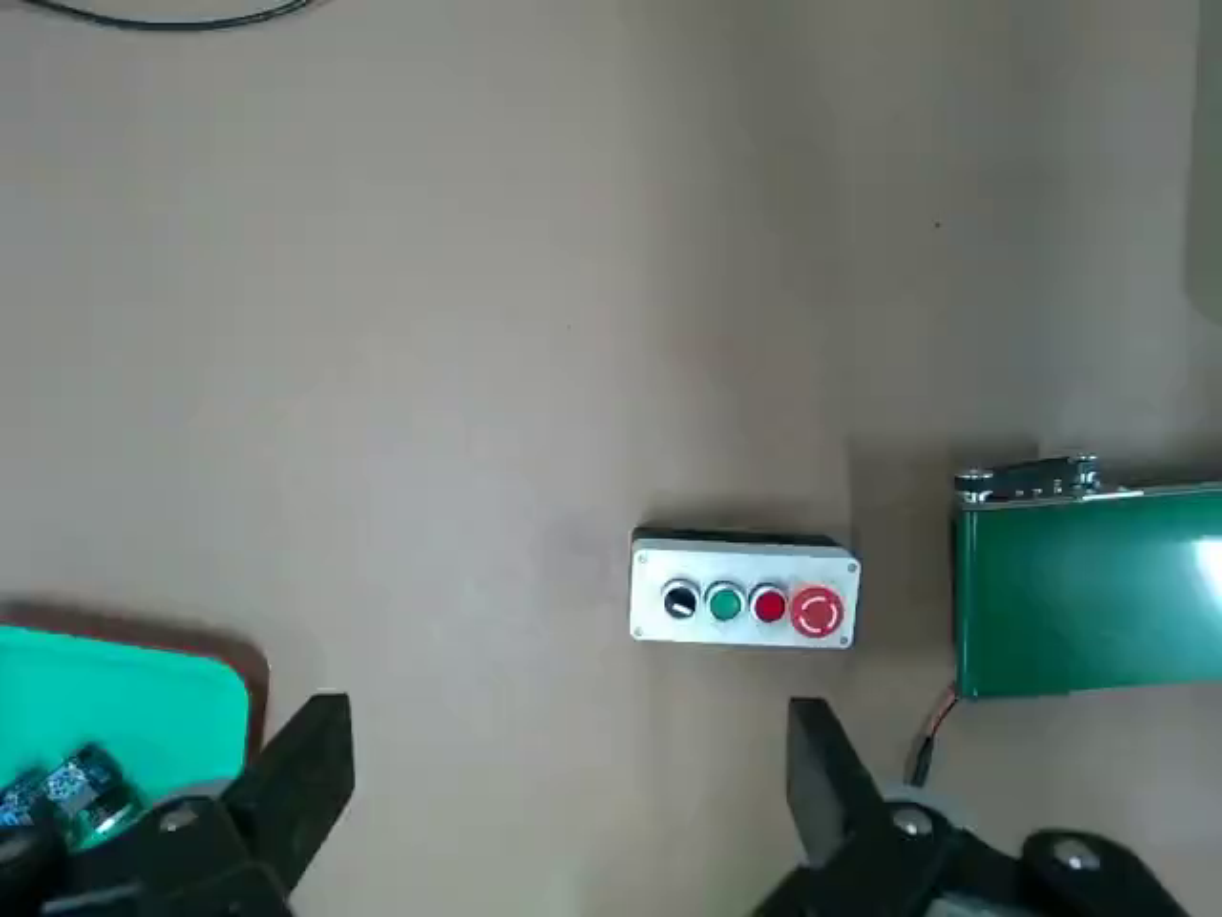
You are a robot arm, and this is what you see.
What would you say the width of the red button at (816, 606) is in cm? Leave out the unit.
3.6
Let me know the depth of the red button at (816, 606). Give it in cm. Leave out the unit.
53.8
How far away does the green button at (722, 602) sit from the point where this was shot in cm? Leave out the unit.
54.6
